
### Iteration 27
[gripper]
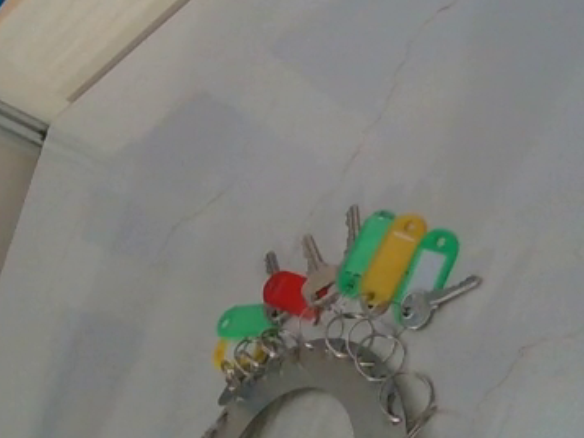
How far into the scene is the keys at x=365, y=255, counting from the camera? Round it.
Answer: 0.32 m.
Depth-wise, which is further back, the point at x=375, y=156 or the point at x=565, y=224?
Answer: The point at x=375, y=156.
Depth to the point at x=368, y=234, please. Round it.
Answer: 0.33 m.

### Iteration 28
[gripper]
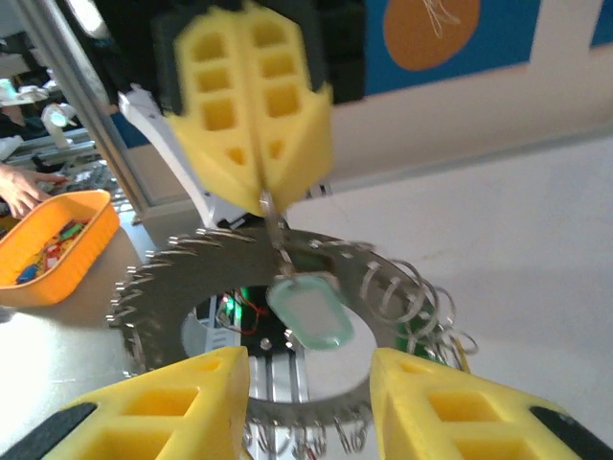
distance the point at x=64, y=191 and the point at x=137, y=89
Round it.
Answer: 0.57 m.
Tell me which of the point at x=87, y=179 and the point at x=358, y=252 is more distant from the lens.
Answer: The point at x=87, y=179.
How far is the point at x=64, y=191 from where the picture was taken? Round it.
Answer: 0.86 m.
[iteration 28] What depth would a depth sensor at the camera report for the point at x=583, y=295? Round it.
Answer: 0.46 m.
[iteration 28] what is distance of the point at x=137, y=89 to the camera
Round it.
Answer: 0.43 m.

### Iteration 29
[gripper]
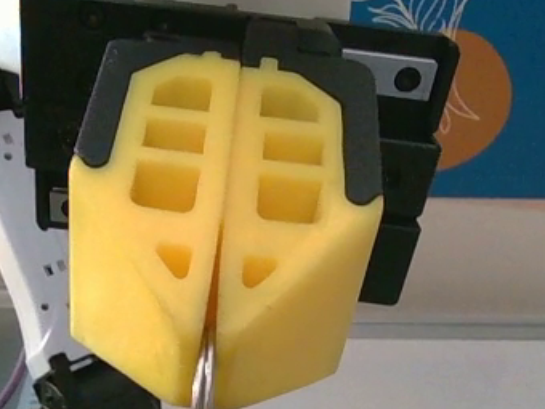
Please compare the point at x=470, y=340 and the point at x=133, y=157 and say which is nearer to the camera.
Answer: The point at x=133, y=157.

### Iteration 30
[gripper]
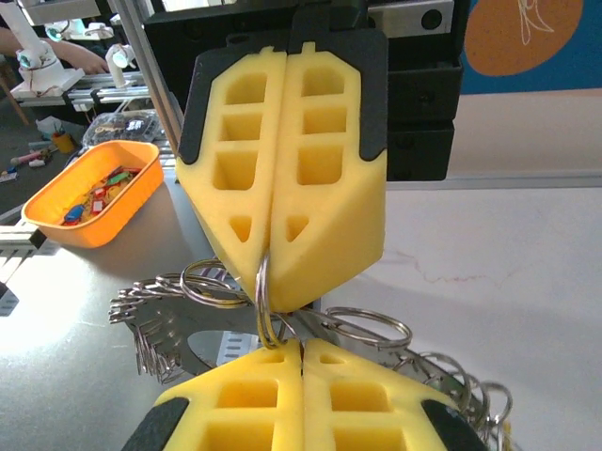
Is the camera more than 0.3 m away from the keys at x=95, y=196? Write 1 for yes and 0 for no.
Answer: 1
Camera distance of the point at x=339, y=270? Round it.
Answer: 0.09 m.
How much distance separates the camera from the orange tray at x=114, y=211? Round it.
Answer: 0.62 m.
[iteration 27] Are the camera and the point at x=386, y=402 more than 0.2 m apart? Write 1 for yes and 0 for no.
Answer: 1
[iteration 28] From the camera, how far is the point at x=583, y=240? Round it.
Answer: 0.52 m.
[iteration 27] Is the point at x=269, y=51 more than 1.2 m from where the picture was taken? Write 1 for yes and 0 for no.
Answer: 0
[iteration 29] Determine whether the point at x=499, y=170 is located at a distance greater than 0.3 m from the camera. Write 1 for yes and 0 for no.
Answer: 1
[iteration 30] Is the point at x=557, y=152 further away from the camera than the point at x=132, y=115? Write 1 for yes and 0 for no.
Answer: 0
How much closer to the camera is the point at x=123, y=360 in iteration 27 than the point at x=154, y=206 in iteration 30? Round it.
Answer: 0.22 m.
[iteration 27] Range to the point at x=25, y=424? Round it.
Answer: 0.57 m.
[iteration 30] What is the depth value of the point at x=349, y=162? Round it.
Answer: 0.08 m.
